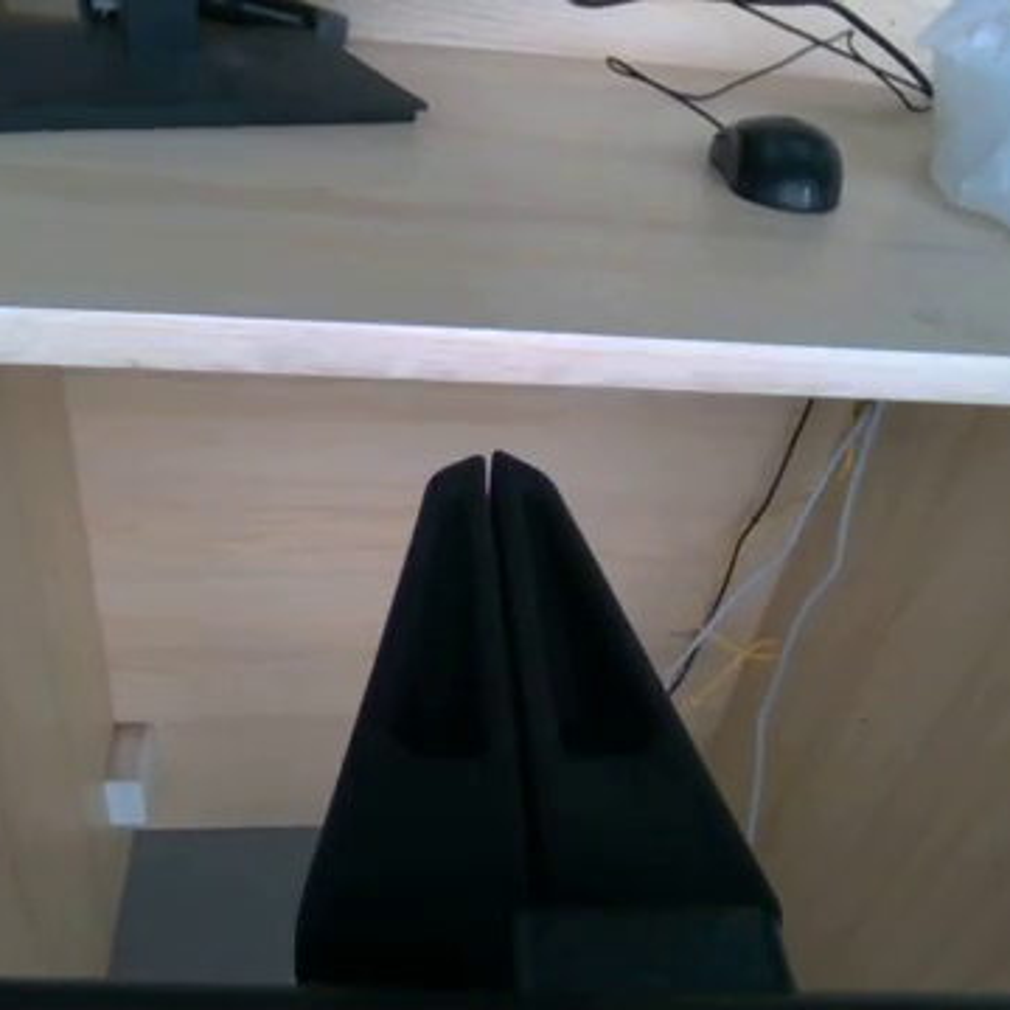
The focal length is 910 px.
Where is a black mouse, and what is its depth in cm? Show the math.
Location: (775, 155)
Opposite edges: (714, 164), (840, 164)
Size in the image = 840 - 714 = 126 px
Physical size ≈ 5.7 cm
Depth = focal length * physical size / size in the image = 910 * 5.7 / 126 = 41.2 cm
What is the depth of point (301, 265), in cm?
31.5
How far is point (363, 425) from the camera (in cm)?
80.5
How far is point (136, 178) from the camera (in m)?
0.37
